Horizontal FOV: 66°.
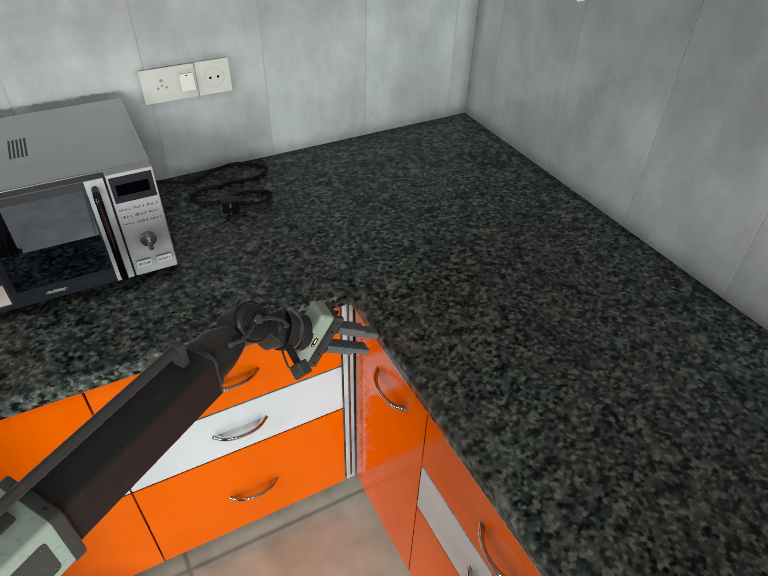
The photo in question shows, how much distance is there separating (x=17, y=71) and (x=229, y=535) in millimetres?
1310

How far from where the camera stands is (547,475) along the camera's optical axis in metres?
0.935

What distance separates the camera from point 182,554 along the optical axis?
66.26 inches

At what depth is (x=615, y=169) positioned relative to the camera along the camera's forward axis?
4.654 ft

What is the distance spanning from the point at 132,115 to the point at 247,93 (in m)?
0.286

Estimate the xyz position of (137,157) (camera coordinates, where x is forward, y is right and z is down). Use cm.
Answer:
(113.8, -47.2, -25.0)

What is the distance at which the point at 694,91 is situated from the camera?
1179 millimetres

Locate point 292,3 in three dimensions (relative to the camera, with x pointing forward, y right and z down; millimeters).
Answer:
(1447, -223, -693)

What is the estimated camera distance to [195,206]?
1.471m

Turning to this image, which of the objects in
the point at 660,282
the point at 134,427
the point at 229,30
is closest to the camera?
the point at 134,427

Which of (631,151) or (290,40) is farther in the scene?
(290,40)

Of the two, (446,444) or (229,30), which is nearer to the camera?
(446,444)

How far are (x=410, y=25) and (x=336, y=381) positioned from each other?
0.984 meters

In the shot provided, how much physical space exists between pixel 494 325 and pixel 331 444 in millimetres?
657

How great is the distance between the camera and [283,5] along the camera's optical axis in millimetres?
1439

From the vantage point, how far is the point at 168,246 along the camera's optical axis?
1.234m

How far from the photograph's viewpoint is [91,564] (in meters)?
1.426

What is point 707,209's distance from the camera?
4.038ft

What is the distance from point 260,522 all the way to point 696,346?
128.4cm

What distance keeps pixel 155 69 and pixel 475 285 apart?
0.890 meters

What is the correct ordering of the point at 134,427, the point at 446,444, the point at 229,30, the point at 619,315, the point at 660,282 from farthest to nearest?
the point at 229,30, the point at 660,282, the point at 619,315, the point at 446,444, the point at 134,427

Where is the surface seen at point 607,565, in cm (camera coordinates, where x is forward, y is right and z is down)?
(83.1, 31.3, 38.8)

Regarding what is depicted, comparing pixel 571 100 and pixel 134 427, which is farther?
pixel 571 100
